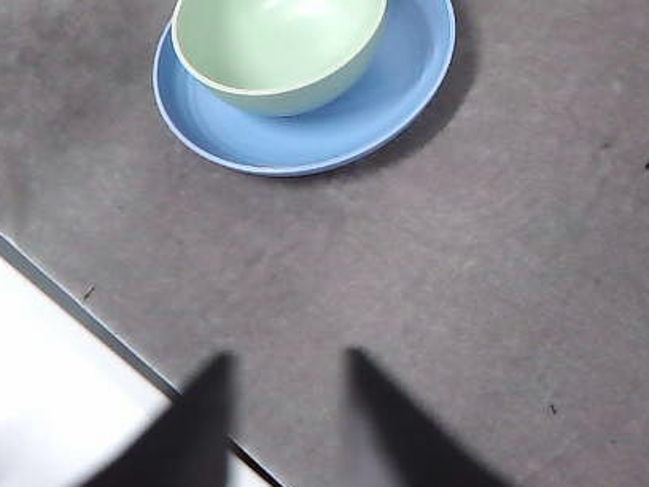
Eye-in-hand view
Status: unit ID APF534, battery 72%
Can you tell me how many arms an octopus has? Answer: An octopus has eight arms.
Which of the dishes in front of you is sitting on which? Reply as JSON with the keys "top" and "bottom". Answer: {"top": "green bowl", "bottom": "blue plate"}
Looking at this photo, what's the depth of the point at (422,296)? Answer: 39.4 cm
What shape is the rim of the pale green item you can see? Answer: Round
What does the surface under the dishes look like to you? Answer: A flat, mottled grey-brown surface
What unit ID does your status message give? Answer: APF534
